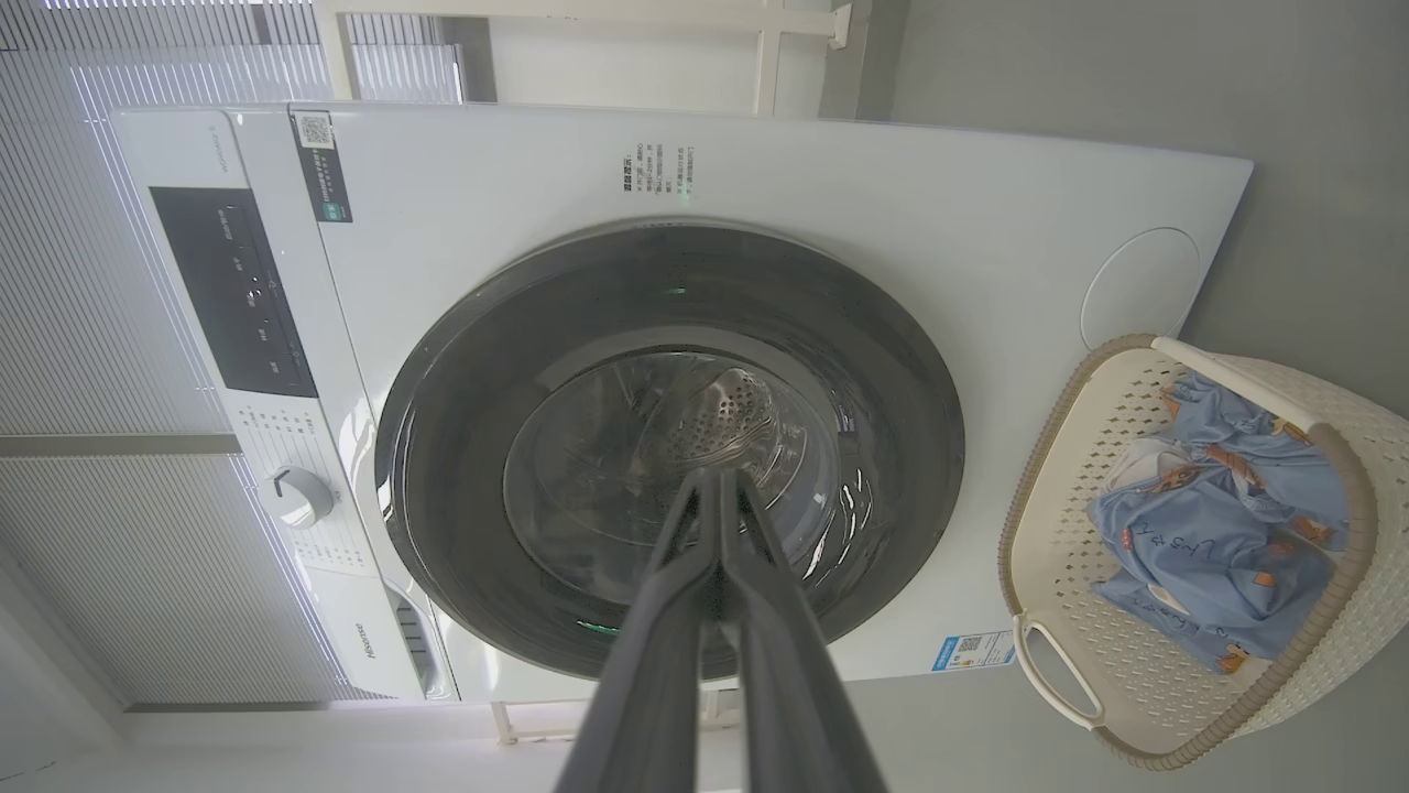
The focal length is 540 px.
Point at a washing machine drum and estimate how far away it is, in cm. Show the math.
Pixel: (663, 350)
Opposite edges: (385, 487), (957, 397)
Size in pixels = sqrt((957 - 385)**2 + (487 - 397)**2) = 579 px
Actual size ~ 44.2 cm
Distance from the camera = focal length * actual size / size in pixels = 540 * 44.2 / 579 = 41.2 cm
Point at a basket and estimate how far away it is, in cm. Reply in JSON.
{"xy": [1171, 706], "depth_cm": 42.4}
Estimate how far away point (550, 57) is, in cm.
113.4
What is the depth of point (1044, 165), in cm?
38.0
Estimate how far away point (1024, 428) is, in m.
0.494
